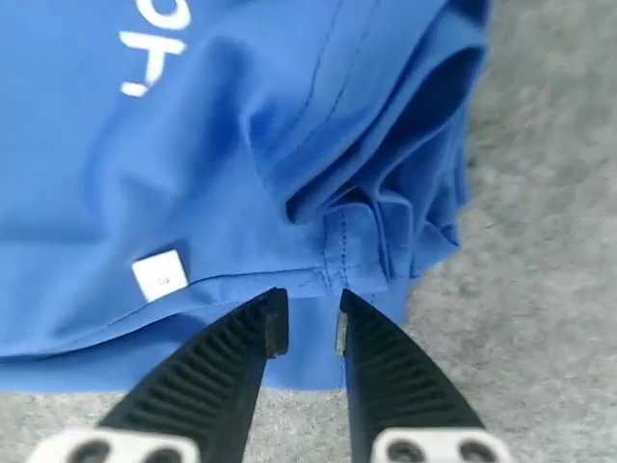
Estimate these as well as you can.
Prompt: How distant is the surface at (212, 440) from the surface at (412, 263)?
Response: Approximately 9.2 cm

Prompt: How distant is the surface at (593, 31) from the surface at (211, 409)?
Response: Approximately 15.3 cm

Prompt: How distant is the surface at (519, 219) from the surface at (279, 311)?
Response: Approximately 9.6 cm

Prompt: please estimate depth for the surface at (212, 440)
Response: Approximately 7.9 cm

